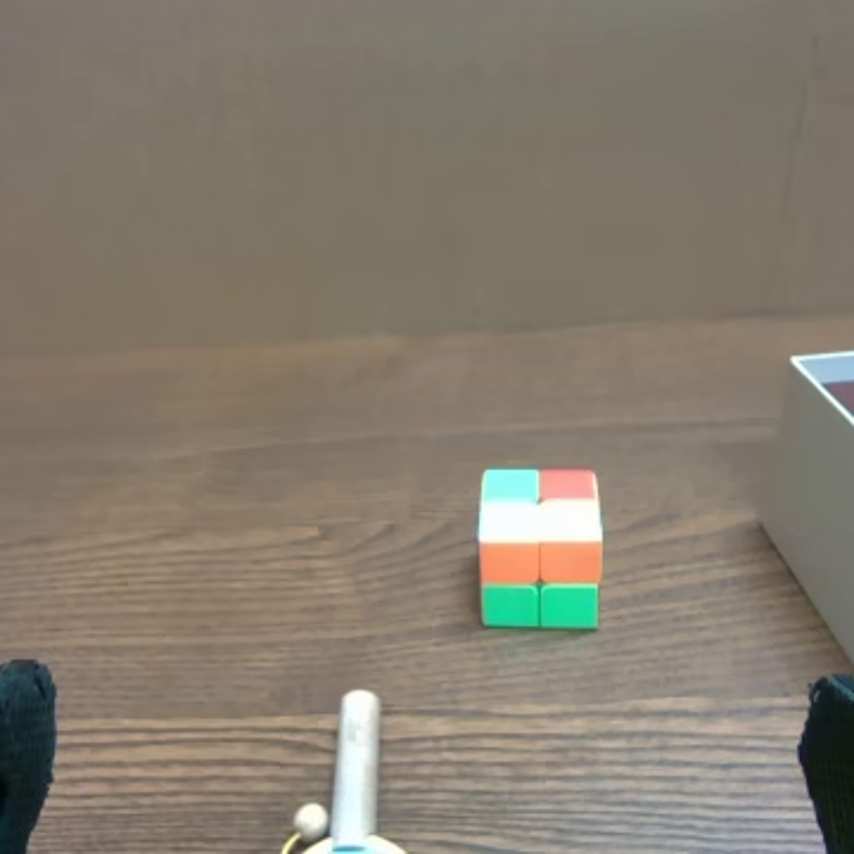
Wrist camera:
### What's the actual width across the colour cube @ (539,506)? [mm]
~48 millimetres

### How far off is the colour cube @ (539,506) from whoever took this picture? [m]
~0.320 metres

